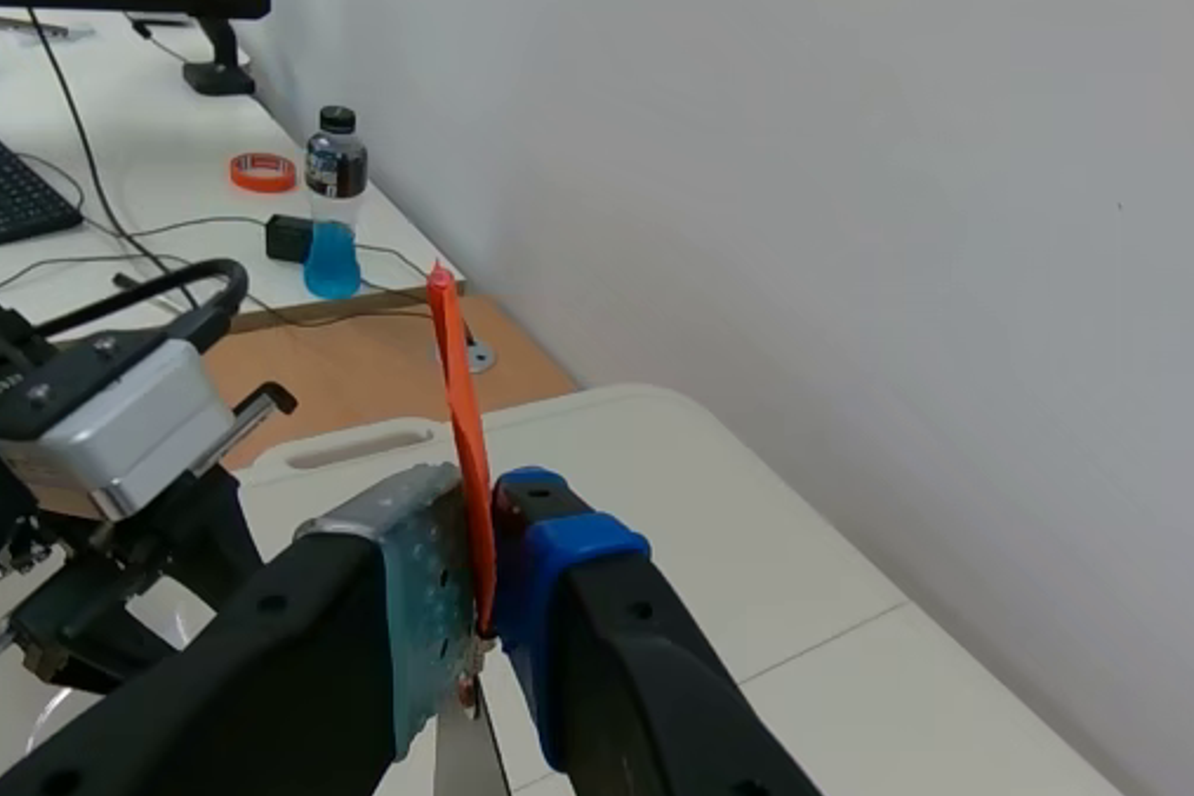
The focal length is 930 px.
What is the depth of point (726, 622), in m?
0.564
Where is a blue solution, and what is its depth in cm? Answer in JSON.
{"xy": [330, 274], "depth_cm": 112.1}
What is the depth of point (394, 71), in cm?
125.1
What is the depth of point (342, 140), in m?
1.006
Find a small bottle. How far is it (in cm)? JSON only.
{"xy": [335, 151], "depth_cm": 100.4}
